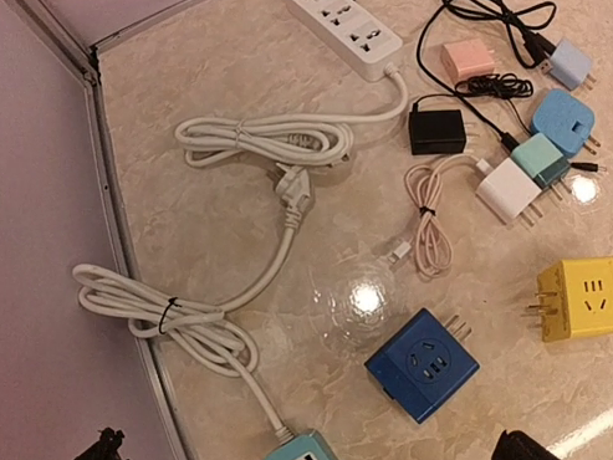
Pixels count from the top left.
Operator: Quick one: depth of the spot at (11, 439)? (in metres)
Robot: 0.202 metres
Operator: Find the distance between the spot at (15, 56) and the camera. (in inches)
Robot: 15.0 inches
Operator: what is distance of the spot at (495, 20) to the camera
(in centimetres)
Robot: 43.3 centimetres
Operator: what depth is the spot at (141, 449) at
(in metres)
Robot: 0.329 metres
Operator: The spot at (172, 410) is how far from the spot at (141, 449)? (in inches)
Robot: 2.0 inches
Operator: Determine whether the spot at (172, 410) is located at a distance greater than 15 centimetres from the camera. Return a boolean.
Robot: True
